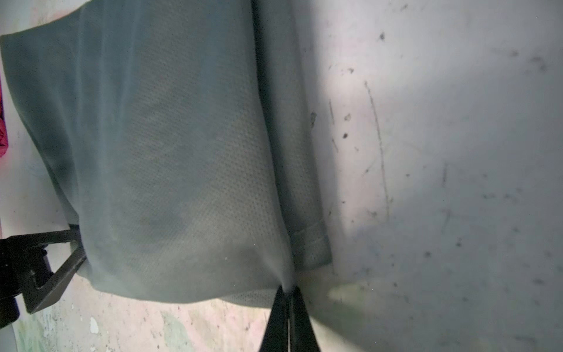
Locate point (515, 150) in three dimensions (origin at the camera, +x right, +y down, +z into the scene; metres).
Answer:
(0.070, -0.010, 0.061)

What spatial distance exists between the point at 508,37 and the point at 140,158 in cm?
14.7

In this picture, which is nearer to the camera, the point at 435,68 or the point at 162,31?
the point at 435,68

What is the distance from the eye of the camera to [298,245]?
0.302ft

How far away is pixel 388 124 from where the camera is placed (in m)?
0.075

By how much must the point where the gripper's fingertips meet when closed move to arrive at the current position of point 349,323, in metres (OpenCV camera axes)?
(0.029, 0.007, -0.008)

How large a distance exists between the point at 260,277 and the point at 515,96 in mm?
113

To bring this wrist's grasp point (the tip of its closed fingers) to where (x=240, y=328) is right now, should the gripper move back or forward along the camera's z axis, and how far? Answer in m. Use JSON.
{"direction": "forward", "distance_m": 0.021}

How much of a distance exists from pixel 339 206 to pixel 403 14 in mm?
70

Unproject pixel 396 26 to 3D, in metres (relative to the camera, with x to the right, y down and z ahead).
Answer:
(0.040, -0.054, 0.072)

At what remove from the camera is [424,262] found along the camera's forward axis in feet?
0.240

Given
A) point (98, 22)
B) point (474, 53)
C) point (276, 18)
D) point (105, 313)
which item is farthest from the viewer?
point (105, 313)

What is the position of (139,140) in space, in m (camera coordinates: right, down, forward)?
(-0.073, -0.020, 0.098)

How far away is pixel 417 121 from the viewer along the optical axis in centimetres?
7.1

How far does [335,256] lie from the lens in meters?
0.088

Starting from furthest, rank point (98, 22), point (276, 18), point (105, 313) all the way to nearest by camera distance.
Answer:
point (105, 313) > point (98, 22) > point (276, 18)

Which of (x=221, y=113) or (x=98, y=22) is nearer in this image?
(x=221, y=113)

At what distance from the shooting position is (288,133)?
0.087 metres

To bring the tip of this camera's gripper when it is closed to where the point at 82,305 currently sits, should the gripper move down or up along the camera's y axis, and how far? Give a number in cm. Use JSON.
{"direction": "down", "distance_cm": 7.6}

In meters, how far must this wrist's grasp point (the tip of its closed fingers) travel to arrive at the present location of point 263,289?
0.014

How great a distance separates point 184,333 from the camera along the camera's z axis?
0.140 meters

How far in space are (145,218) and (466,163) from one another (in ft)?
0.448

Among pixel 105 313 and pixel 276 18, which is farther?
pixel 105 313

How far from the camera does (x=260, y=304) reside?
0.106m

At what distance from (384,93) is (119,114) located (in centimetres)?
13.3

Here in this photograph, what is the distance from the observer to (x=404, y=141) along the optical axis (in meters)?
0.073

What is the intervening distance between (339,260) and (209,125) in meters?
0.078
